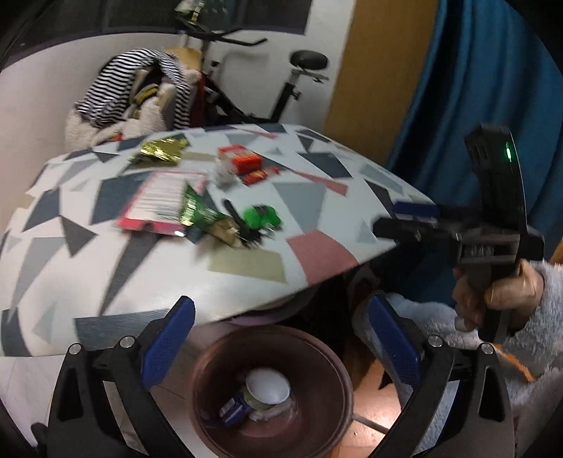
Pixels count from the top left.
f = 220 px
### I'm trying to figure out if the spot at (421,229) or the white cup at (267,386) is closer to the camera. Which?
The spot at (421,229) is in front.

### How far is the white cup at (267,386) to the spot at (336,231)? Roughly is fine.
My estimate is 31 cm.

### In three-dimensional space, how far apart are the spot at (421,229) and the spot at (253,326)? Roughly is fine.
~30 cm

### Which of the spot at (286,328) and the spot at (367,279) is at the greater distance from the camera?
It's the spot at (367,279).

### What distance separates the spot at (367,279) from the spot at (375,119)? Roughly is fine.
They're about 62 cm apart.

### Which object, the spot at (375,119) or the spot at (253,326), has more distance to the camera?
The farther one is the spot at (375,119).

